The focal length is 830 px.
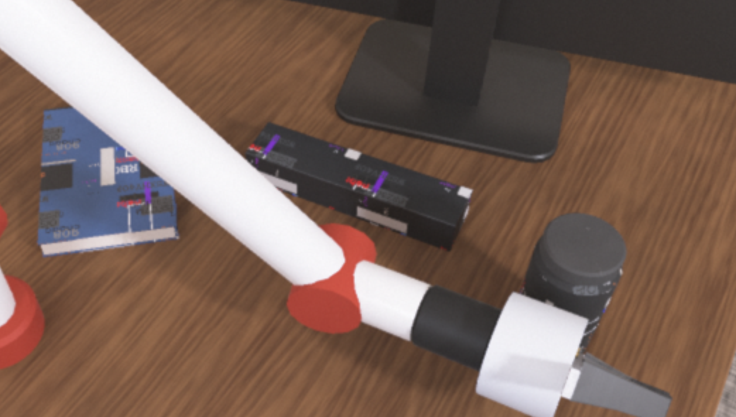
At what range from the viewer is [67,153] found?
749 millimetres

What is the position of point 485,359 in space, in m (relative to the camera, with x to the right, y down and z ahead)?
(0.075, 0.097, 0.536)

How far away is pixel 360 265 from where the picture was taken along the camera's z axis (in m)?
0.588

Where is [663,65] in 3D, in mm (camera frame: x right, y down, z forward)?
(268, -130, 775)

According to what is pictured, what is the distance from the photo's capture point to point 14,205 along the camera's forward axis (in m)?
0.727

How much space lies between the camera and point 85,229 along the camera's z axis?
0.691 meters

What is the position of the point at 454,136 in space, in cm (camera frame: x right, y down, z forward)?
(8.2, -6.9, 80.1)

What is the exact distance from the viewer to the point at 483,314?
1.831 feet

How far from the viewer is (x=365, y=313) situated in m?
0.579

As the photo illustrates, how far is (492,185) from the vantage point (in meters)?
0.774

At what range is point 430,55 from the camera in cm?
79.9

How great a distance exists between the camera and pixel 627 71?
0.892m
